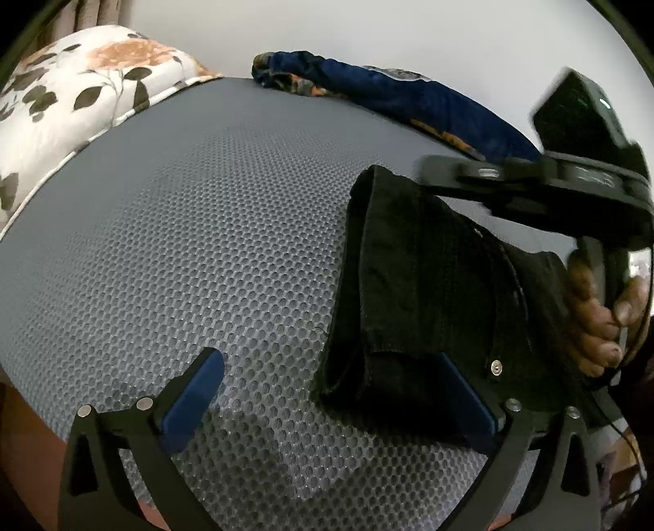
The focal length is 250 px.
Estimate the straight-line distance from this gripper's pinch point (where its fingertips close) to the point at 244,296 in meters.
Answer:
0.051

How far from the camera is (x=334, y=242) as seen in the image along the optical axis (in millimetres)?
172

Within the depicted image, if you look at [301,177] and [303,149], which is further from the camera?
[303,149]

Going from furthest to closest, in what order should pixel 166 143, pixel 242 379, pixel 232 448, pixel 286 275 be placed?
1. pixel 166 143
2. pixel 286 275
3. pixel 242 379
4. pixel 232 448

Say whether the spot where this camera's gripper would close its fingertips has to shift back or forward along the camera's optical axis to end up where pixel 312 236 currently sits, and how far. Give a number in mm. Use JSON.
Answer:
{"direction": "forward", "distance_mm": 40}

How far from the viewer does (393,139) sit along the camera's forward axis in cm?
32.5

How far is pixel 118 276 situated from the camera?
0.115 metres

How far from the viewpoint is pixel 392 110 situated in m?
0.381

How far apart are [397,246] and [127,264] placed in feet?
0.535

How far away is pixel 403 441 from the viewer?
10.6 centimetres

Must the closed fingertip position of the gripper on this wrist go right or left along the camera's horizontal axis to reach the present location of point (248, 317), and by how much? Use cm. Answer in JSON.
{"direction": "left", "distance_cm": 4.1}

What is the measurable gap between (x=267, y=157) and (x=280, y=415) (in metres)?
0.212

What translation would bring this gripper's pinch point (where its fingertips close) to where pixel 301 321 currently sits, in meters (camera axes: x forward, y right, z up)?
(0.003, -0.014, 0.011)

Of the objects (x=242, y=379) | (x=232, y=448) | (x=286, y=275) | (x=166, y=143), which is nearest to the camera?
(x=232, y=448)

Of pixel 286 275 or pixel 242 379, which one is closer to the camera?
pixel 242 379

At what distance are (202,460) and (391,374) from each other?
9.3 cm

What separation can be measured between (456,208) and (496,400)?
24.2 cm

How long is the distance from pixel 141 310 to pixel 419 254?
0.527ft

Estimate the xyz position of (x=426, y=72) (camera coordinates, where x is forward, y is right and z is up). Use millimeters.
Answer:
(377, 214, 442)

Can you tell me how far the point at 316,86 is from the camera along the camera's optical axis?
37.3cm

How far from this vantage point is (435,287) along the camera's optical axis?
0.447 ft

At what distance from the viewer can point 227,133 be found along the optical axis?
230mm

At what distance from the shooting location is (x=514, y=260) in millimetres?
171

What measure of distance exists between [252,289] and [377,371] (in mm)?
79

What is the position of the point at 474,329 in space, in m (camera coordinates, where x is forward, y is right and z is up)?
(0.133, 0.090, -0.032)

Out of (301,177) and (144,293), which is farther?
(301,177)

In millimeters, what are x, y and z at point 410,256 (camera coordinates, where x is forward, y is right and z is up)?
(137, 47, 12)
